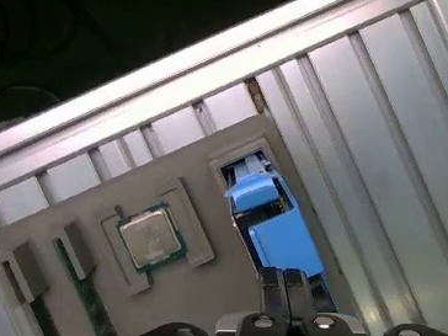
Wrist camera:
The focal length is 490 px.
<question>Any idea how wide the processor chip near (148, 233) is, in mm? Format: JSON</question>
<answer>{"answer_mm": 34}</answer>
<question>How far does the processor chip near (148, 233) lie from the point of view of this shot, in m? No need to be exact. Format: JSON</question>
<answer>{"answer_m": 0.32}</answer>
